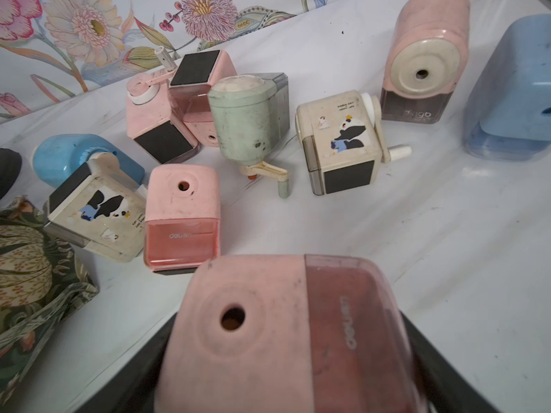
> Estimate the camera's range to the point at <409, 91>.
It's about 0.191 meters away.
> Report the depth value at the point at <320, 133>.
0.195 meters.
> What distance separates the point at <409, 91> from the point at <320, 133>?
approx 0.082 meters
